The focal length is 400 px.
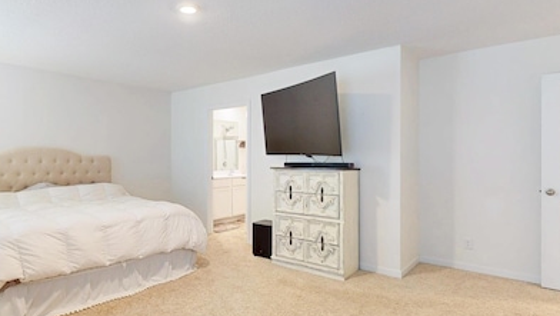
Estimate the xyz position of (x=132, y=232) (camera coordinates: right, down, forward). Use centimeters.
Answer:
(-127, 64, 327)

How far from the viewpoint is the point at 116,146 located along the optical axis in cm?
543

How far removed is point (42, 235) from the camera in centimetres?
271

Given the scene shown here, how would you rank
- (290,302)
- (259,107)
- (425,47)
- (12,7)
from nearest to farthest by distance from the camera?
(12,7)
(290,302)
(425,47)
(259,107)

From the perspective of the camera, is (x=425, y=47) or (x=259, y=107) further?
(x=259, y=107)

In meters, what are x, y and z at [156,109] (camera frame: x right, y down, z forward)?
(-1.95, -0.76, 6.00)

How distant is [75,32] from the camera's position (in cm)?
318

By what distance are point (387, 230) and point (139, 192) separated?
141 inches

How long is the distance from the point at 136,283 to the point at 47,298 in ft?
2.49

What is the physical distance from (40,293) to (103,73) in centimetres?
297

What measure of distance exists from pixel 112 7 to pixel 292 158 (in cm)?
272

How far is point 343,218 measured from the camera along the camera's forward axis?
3.93m

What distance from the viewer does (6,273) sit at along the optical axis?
2.42m

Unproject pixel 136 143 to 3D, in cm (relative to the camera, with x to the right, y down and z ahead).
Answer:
(-216, -21, 570)

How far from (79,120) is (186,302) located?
312 cm

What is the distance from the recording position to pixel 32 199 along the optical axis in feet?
13.3

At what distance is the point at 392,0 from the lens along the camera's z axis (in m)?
2.82

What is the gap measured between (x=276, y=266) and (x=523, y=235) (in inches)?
91.7

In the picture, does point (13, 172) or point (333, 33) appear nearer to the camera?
point (333, 33)

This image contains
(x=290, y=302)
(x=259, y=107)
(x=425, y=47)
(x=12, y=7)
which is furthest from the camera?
(x=259, y=107)

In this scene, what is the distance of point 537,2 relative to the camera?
2976mm

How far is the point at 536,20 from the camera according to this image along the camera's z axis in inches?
133

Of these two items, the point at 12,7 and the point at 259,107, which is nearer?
the point at 12,7
